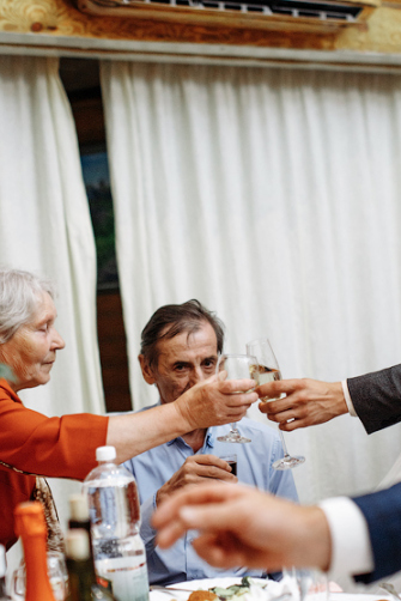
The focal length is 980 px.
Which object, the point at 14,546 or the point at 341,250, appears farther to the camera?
the point at 341,250

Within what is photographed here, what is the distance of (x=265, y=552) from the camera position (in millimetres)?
1247

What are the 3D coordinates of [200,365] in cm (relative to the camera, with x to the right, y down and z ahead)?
(0, 20, 303)

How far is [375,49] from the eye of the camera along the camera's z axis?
434 cm

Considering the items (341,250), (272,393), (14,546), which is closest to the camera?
(272,393)

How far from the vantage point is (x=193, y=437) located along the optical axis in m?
2.98

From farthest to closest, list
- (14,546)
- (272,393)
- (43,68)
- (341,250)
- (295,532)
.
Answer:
(341,250)
(43,68)
(14,546)
(272,393)
(295,532)

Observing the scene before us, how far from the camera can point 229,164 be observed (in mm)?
4386

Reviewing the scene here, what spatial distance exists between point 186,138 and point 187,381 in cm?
160

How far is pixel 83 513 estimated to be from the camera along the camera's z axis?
4.17 feet

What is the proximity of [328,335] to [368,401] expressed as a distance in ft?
5.18

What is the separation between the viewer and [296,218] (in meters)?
4.54

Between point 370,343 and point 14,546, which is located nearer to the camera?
point 14,546

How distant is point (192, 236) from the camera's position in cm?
432

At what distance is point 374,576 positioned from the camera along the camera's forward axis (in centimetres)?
128

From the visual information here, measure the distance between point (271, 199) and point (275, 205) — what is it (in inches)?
1.4

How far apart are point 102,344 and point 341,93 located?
165 centimetres

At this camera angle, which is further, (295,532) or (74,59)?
(74,59)

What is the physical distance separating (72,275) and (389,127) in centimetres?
180

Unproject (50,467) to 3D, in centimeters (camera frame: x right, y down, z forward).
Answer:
(-36, 41, 238)

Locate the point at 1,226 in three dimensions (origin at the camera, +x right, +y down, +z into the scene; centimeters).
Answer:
(-76, -28, 382)

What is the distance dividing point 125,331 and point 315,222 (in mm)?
1082

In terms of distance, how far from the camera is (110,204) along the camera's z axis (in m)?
4.16
